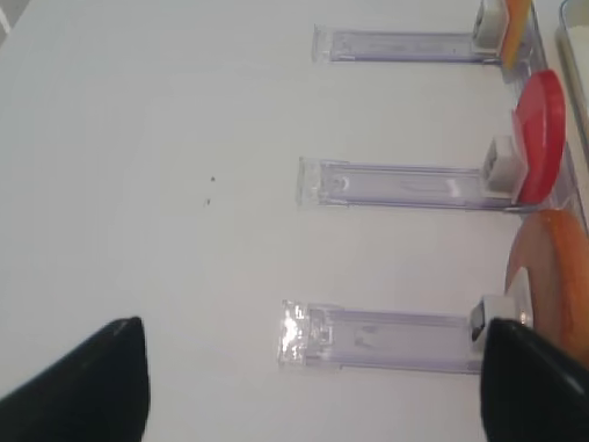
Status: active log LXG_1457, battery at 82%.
(1) Which of these is closer to the viewer: pixel x=485, y=282 or pixel x=416, y=64?
Solution: pixel x=485, y=282
(2) whats closer to the camera pixel x=567, y=113 or pixel x=342, y=294
Solution: pixel x=342, y=294
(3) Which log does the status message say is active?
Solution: The active log is LXG_1457.
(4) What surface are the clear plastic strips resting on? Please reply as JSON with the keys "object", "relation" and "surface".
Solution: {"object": "clear plastic strips", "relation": "on", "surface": "white tabletop"}
(5) Compared with the white counter at x=171, y=188, is pixel x=104, y=50 farther from the camera? Yes or no?
Solution: yes
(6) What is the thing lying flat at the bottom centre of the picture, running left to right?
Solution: A clear plastic strip or rail
(7) If I'm looking through this camera, how far away is pixel x=518, y=110?
Solution: 0.370 m
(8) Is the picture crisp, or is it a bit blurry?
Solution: It is a bit soft and blurry, without much fine detail.
